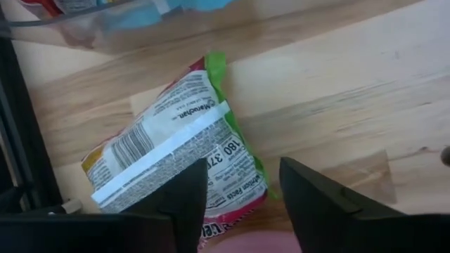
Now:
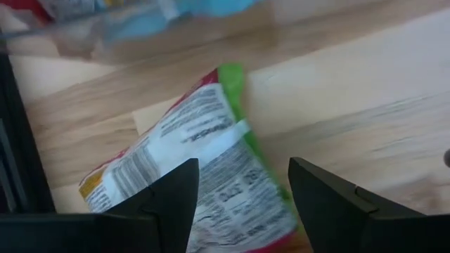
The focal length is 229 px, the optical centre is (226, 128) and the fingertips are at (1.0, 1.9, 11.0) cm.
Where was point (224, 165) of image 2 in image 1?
[207, 138]
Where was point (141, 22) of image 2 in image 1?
[137, 15]
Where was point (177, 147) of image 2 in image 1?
[168, 123]
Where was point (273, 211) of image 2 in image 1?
[248, 178]
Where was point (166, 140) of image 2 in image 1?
[158, 117]
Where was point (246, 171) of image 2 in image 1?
[226, 143]
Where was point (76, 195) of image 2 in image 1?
[79, 171]
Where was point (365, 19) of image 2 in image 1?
[334, 15]
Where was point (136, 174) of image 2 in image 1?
[132, 147]
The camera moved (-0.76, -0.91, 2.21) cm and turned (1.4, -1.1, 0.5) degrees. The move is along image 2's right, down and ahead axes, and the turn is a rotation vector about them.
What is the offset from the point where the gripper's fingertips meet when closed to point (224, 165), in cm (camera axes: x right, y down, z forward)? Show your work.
In image 1: (207, 138)
Lens distortion: small
With the camera's turn undone = (207, 138) rotated by (-1.4, 1.1, -0.5) degrees = (212, 144)
Shift in y = 144 - 165 = -21 px
Pixels from centre = 144 - 128 = 16 px
Depth = (focal length * move down - pixels from centre * move ahead) / shift = (229 * (-0.91) - 16 * 2.21) / (-21) = (-208.39 - 35.36) / (-21) = -243.75 / (-21) = 11.6 cm
Right of the camera = (x - centre x) * depth / focal length = (224 - 226) * 11.6 / 229 = -0.1 cm
Down from the camera = (y - centre y) * depth / focal length = (165 - 128) * 11.6 / 229 = 1.9 cm
From the fingertips = (right, down, depth) - fingertips = (-0.1, 1.9, 11.6) - (1.0, 1.9, 11.0) = (-1.1, 0.0, 0.6) cm
Between the fingers? maybe
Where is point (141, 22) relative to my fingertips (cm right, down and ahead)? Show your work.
In image 1: (137, 15)
Lens distortion: small
With the camera's turn undone = (137, 15) rotated by (-1.4, 1.1, -0.5) degrees = (142, 23)
Shift in x = 142 - 141 = 1 px, too small to triangulate
Depth by eye ≈ 13.4 cm
Right of the camera = (x - centre x) * depth / focal length = (141 - 226) * 13.4 / 229 = -5.0 cm
Down from the camera = (y - centre y) * depth / focal length = (22 - 128) * 13.4 / 229 = -6.2 cm
From the fingertips = (right, down, depth) - fingertips = (-5.0, -6.2, 13.4) - (1.0, 1.9, 11.0) = (-6.0, -8.1, 2.4) cm
Between the fingers? no
